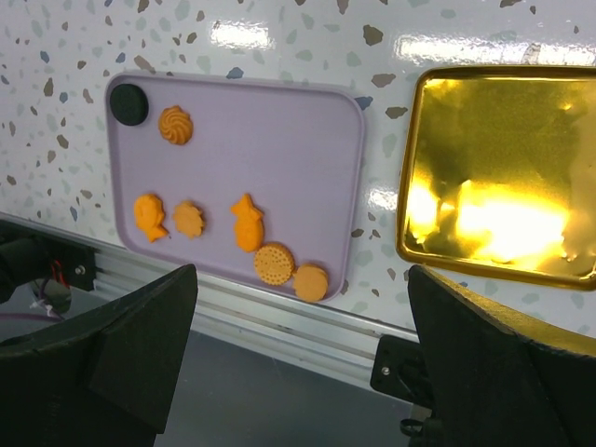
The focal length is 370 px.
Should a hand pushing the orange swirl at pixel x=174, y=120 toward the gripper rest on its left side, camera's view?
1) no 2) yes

2

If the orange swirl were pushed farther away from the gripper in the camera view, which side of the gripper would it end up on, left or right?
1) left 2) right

1

